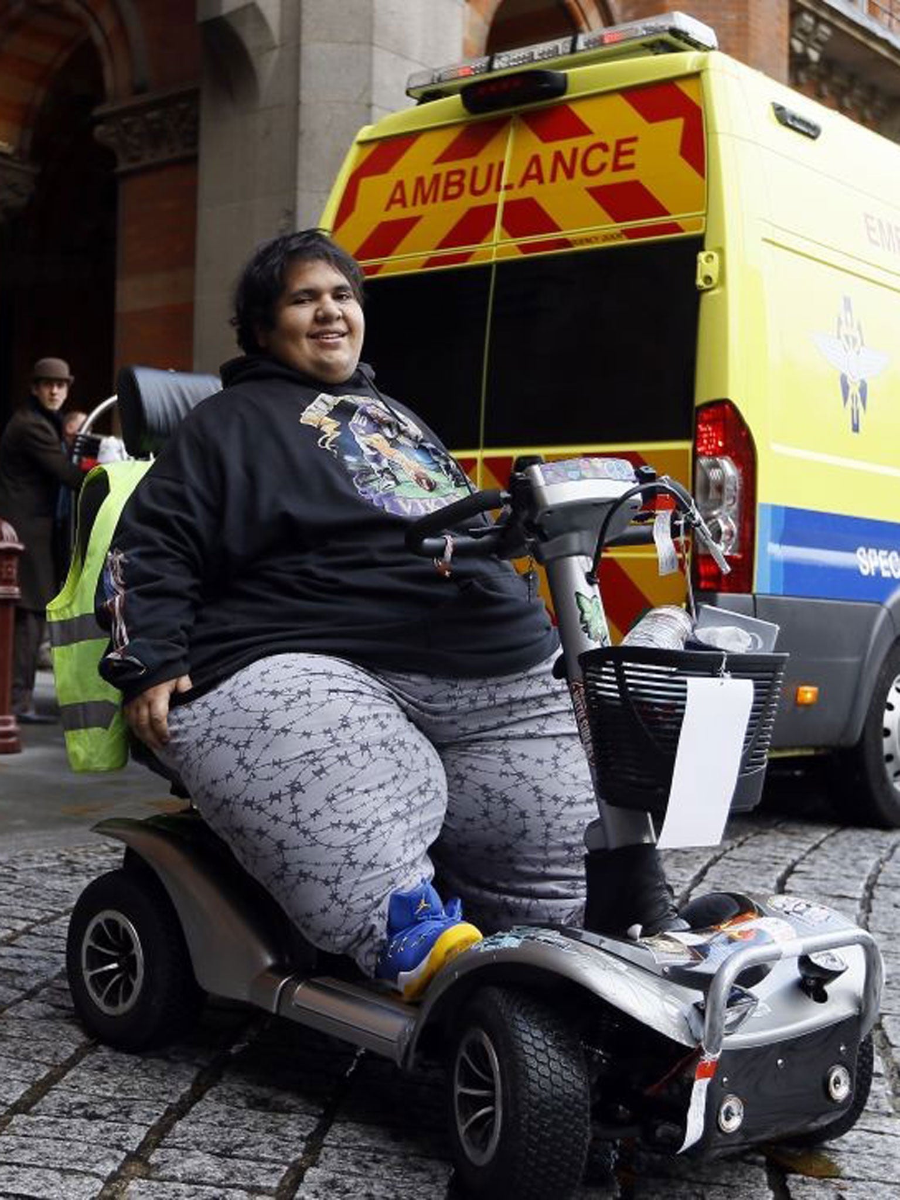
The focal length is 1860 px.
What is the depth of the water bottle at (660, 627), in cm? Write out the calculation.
Edges: (627, 632), (691, 636)
Physical span ≈ 9.8 cm
Span in the image = √((691 - 627)² + (636 - 632)²) = 64 px
Depth = focal length × physical span / span in the image = 1860 × 9.8 / 64 = 284.8 cm
